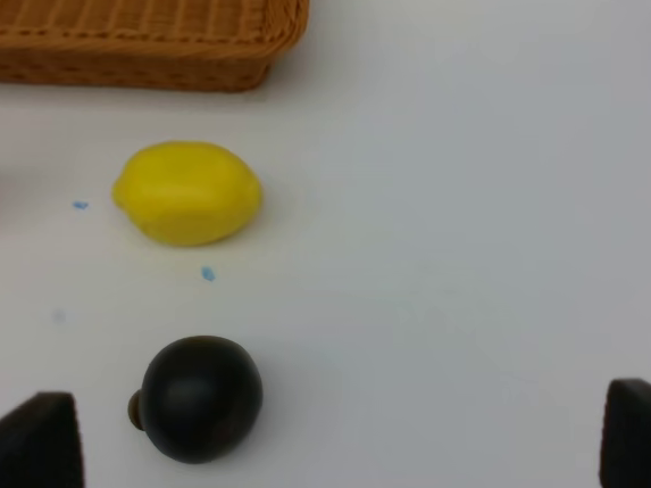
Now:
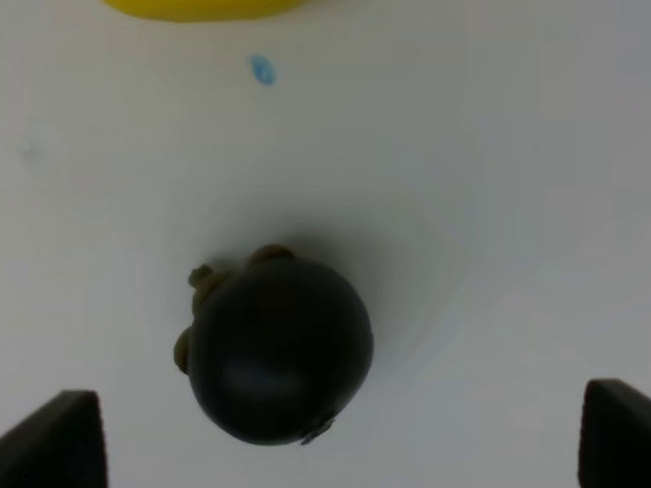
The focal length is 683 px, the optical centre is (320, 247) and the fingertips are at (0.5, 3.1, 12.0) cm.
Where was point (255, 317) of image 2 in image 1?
[185, 356]
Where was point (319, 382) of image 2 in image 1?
[224, 394]
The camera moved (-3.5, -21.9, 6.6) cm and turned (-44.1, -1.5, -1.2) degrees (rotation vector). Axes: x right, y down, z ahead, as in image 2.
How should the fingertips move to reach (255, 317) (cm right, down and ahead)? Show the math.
In image 1: (185, 356)
Lens distortion: small
Corrected for the turn = (185, 356) rotated by (44.1, 1.5, 1.2) degrees = (182, -234)
Disparity in y = -234 − 317 = -551 px
Pixels from centre = -234 − 247 = -481 px
Depth = (focal length × move down − pixels from centre × move ahead) / disparity = (683 × (-21.9) − (-481) × 6.6) / (-551) = (-14957.7 − (-3174.6)) / (-551) = -11783.1 / (-551) = 21.4 cm
Right of the camera = (x − centre x) × depth / focal length = (255 − 320) × 21.4 / 683 = -2.0 cm
Down from the camera = (y − centre y) × depth / focal length = (317 − 247) × 21.4 / 683 = 2.2 cm
From the fingertips = (right, down, depth) − fingertips = (-2.0, 2.2, 21.4) − (0.5, 3.1, 12.0) = (-2.5, -0.9, 9.4) cm
Between the fingers? no
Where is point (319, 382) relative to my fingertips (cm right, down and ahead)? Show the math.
In image 1: (224, 394)
Lens distortion: small
Corrected for the turn = (224, 394) rotated by (44.1, 1.5, 1.2) degrees = (233, -181)
Disparity in y = -181 − 382 = -563 px
Pixels from centre = -181 − 247 = -428 px
Depth = (focal length × move down − pixels from centre × move ahead) / disparity = (683 × (-21.9) − (-428) × 6.6) / (-563) = (-14957.7 − (-2824.8)) / (-563) = -12132.9 / (-563) = 21.6 cm
Right of the camera = (x − centre x) × depth / focal length = (319 − 320) × 21.6 / 683 = 0.0 cm
Down from the camera = (y − centre y) × depth / focal length = (382 − 247) × 21.6 / 683 = 4.3 cm
From the fingertips = (right, down, depth) − fingertips = (0.0, 4.3, 21.6) − (0.5, 3.1, 12.0) = (-0.5, 1.2, 9.6) cm
Between the fingers? no
